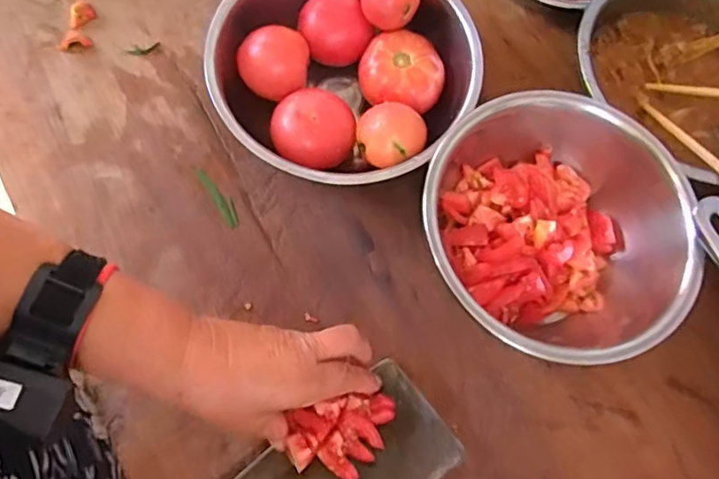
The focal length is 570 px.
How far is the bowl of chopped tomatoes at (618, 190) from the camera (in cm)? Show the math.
Edges: (424, 228), (697, 228)
True size ≈ 21.0 cm
Apparent size = 697 − 424 = 273 px
Depth = focal length × true size ÷ apparent size = 570 × 21.0 ÷ 273 = 43.8 cm
